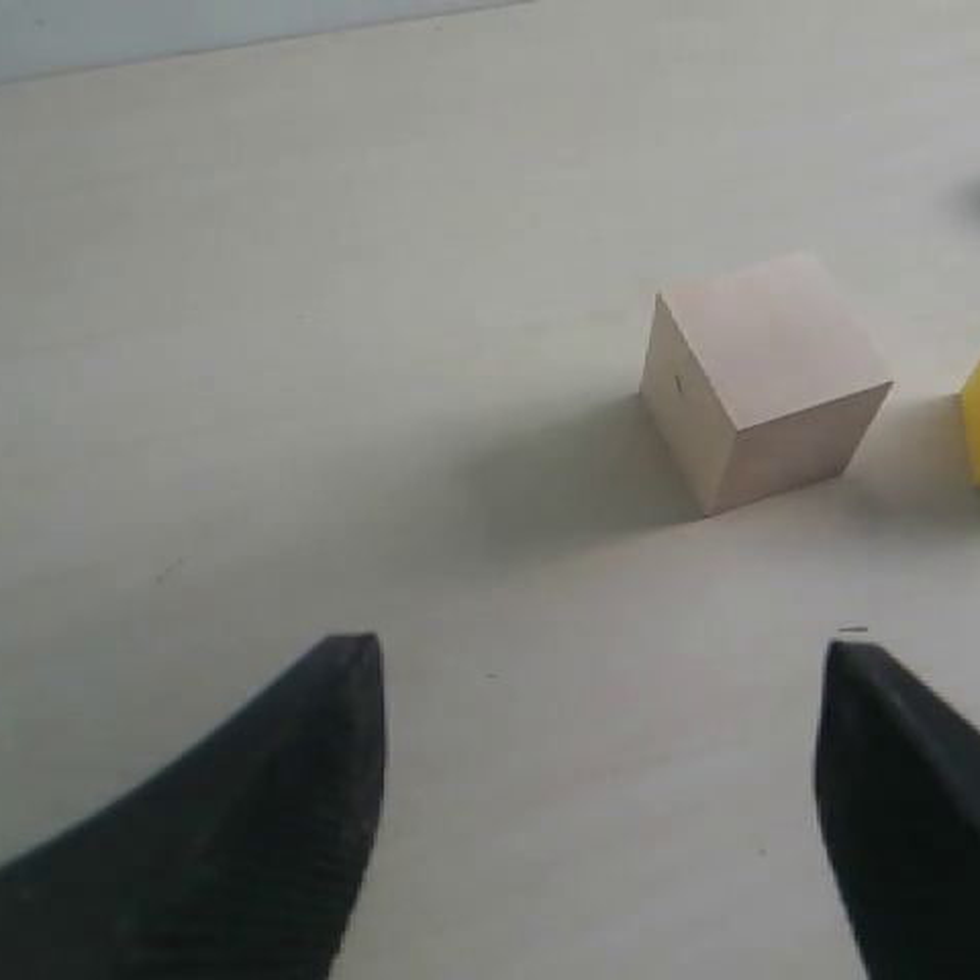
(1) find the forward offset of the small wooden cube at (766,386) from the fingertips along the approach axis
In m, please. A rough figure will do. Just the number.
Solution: 0.31
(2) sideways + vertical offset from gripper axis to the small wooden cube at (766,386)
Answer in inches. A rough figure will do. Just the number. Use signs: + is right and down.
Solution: (3, 2)
